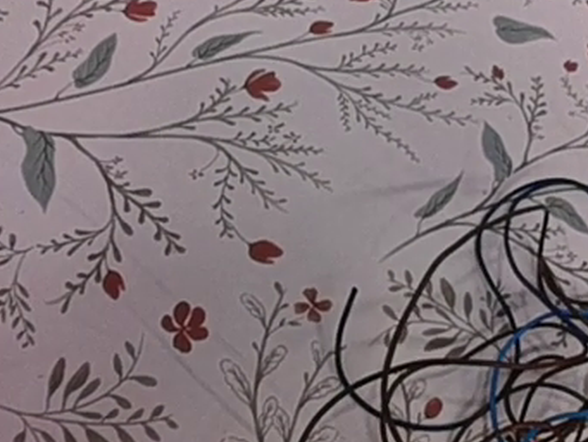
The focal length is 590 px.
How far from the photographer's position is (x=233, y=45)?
0.825 feet

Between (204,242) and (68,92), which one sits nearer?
(204,242)

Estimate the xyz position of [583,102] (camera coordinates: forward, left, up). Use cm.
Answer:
(24.9, -13.5, 5.6)

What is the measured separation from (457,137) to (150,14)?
0.150 m

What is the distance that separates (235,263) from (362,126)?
7.7 centimetres

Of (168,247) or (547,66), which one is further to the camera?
(547,66)

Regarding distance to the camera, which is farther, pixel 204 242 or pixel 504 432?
pixel 204 242

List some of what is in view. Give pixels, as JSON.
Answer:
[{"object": "tangled cables", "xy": [562, 396]}]

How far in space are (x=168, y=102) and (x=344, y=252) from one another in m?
0.096

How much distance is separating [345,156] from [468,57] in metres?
0.080

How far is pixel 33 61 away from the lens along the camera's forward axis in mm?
246

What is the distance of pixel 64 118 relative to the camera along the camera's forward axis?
9.23 inches

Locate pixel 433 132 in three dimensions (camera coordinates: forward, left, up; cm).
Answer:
(23.8, -5.8, 3.7)

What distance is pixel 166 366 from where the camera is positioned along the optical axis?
0.645ft

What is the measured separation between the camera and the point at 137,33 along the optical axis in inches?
9.97

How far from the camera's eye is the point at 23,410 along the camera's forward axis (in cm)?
18.8

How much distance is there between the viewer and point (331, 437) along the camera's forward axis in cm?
18.9

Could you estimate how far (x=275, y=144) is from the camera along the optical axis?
0.232 meters
